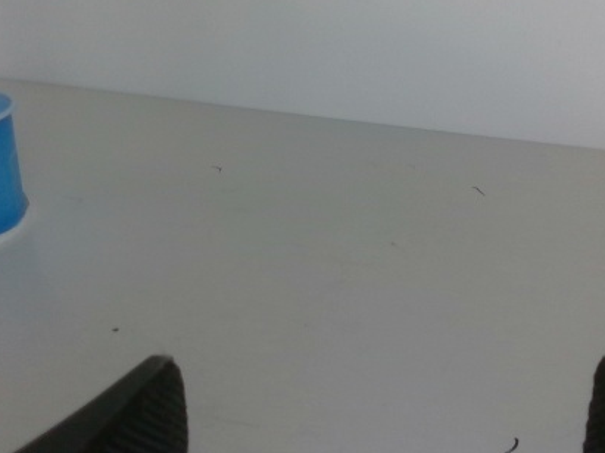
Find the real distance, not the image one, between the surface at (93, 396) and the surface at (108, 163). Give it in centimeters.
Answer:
About 26.3 cm
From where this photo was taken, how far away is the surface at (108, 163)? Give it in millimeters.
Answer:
About 548 mm
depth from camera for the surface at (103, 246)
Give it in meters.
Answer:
About 0.444 m
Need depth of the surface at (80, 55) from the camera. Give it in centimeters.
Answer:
About 68.7 cm
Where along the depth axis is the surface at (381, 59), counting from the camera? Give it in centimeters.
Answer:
About 61.7 cm
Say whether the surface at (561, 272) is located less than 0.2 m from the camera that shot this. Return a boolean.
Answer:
False
